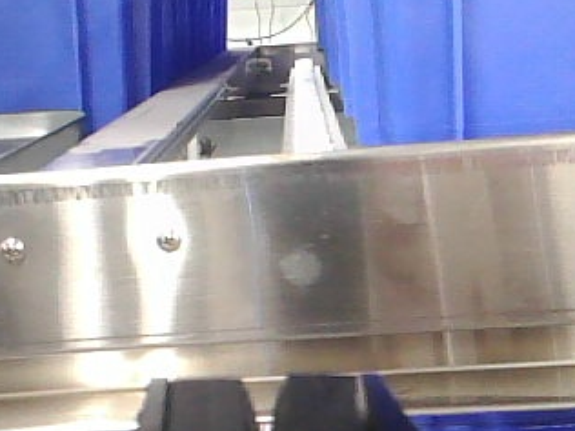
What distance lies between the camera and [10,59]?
0.576 m

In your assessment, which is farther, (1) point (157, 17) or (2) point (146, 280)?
(1) point (157, 17)

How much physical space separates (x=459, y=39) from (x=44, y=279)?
0.171 m

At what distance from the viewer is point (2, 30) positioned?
57.0 cm

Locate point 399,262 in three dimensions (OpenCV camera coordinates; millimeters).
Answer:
(38, 16, 308)

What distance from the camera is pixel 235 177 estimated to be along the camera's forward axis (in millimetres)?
301

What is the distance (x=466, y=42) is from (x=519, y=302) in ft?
0.310

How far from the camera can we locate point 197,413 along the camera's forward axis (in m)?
0.103

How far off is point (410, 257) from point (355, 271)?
0.019 metres

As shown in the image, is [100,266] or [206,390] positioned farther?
[100,266]

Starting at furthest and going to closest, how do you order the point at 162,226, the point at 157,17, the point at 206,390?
the point at 157,17
the point at 162,226
the point at 206,390

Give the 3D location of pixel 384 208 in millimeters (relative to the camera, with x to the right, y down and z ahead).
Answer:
(33, -2, 303)

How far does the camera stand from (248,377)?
1.044 feet

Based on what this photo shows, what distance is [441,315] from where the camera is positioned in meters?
0.313

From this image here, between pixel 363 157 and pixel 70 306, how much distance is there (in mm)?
115

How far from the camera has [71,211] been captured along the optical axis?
12.10 inches

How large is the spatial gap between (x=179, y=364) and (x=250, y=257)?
47 millimetres

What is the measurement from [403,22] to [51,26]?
313 millimetres

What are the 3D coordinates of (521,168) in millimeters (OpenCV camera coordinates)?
(76, -15, 296)

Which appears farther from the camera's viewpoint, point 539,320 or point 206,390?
point 539,320

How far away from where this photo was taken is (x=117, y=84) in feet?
1.892

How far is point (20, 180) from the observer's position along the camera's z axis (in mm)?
303

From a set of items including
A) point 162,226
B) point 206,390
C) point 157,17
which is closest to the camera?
point 206,390
